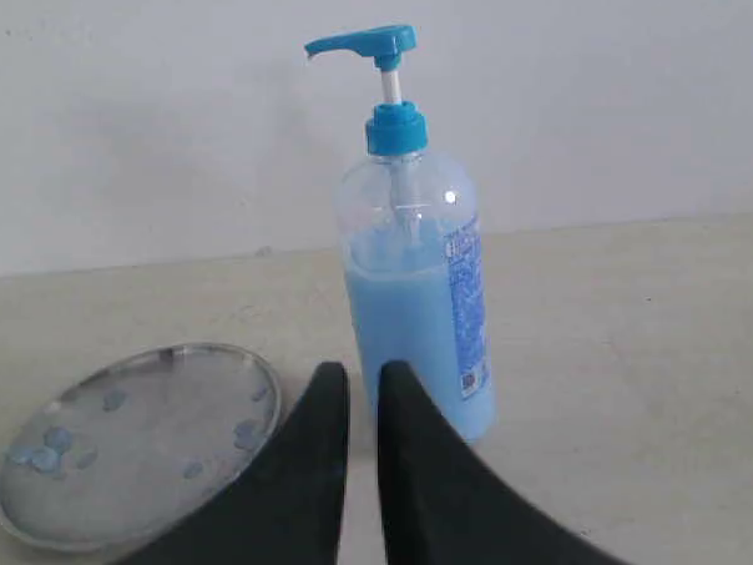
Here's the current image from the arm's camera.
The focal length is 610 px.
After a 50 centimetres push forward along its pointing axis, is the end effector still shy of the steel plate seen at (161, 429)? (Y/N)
N

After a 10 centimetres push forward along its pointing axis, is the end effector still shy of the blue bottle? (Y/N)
Y

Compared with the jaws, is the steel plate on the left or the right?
left

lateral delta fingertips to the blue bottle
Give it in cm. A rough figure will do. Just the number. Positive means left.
-3

